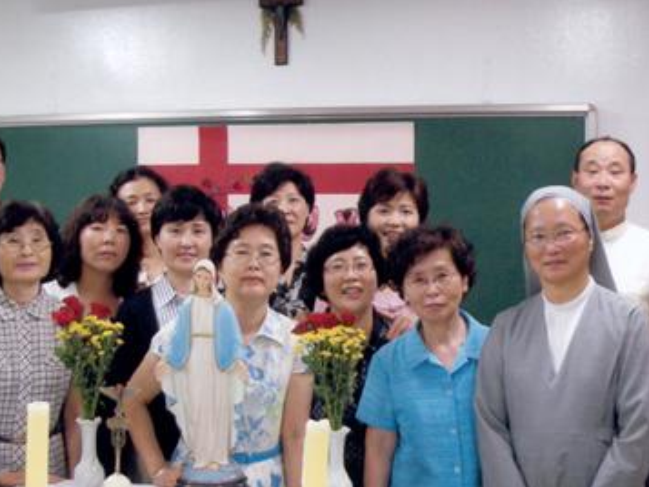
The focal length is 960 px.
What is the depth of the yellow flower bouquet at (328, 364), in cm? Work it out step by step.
Endpoints: (313, 313), (345, 425)
Actual size ≈ 26.3 cm
Size in pixels = √((345 - 313)² + (425 - 313)²) = 116 px
Depth = focal length × actual size / size in pixels = 960 × 26.3 / 116 = 217.7 cm
